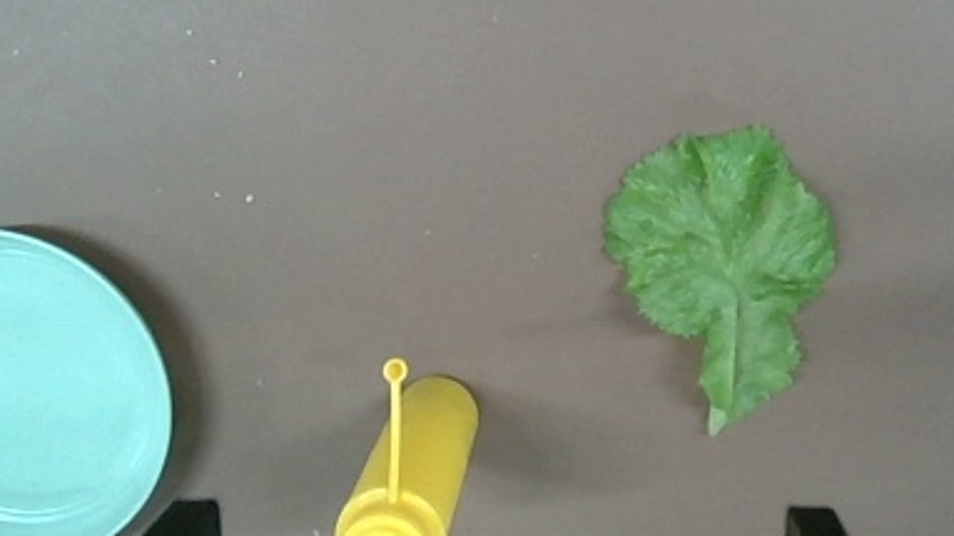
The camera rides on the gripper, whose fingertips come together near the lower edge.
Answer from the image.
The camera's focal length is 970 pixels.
Q: How should I move, left or right, to get my gripper in line with the lettuce leaf? Tell me briefly.
A: The lettuce leaf? right.
Q: please estimate depth for the yellow squeeze bottle
Measure in m. Tell me briefly.
A: It's 0.40 m away.
Q: how far is the yellow squeeze bottle off the gripper centerline, left or right in m? Tell me briefly.
A: Estimate: 0.06 m left.
Q: how far do I still have to push forward to be even with the lettuce leaf
Measure in m. Tell me briefly.
A: 0.35 m more.
